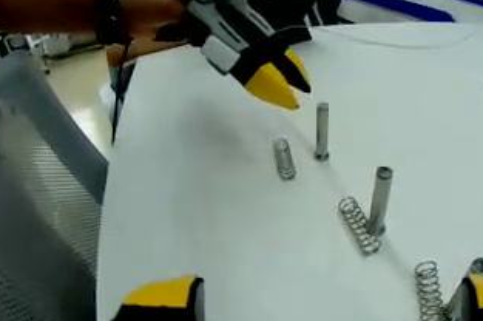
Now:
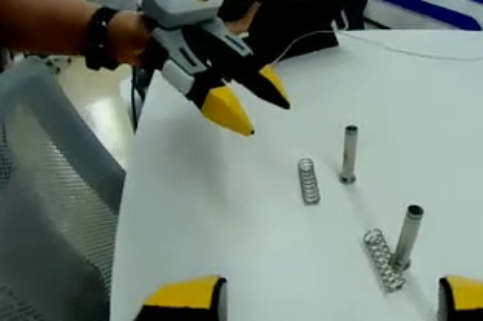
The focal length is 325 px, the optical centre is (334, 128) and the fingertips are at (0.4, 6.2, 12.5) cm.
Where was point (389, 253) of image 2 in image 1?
[364, 219]
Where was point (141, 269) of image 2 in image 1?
[125, 251]
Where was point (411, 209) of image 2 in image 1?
[380, 170]
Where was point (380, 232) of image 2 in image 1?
[353, 199]
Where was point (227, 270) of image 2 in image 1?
[206, 259]
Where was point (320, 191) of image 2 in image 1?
[296, 167]
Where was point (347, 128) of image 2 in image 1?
[319, 109]
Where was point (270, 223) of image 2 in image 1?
[249, 200]
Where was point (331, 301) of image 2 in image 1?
[309, 268]
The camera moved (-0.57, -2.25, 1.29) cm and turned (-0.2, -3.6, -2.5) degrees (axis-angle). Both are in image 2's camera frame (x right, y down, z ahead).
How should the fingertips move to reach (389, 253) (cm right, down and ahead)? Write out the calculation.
In image 1: (364, 219)
Lens distortion: too large to triangulate
Estimated depth ≈ 22.9 cm
Right of the camera ≈ 4.1 cm
Down from the camera ≈ 9.4 cm
Offset = (right, down, depth) - fingertips = (4.1, 9.4, 22.9) - (0.4, 6.2, 12.5) = (3.7, 3.2, 10.4) cm
Between the fingers? no
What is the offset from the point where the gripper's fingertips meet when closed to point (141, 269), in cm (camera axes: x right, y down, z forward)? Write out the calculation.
In image 1: (125, 251)
Lens distortion: too large to triangulate
Estimated depth ≈ 19.9 cm
Right of the camera ≈ -14.8 cm
Down from the camera ≈ 10.7 cm
Offset = (right, down, depth) - fingertips = (-14.8, 10.7, 19.9) - (0.4, 6.2, 12.5) = (-15.2, 4.5, 7.4) cm
Between the fingers? no
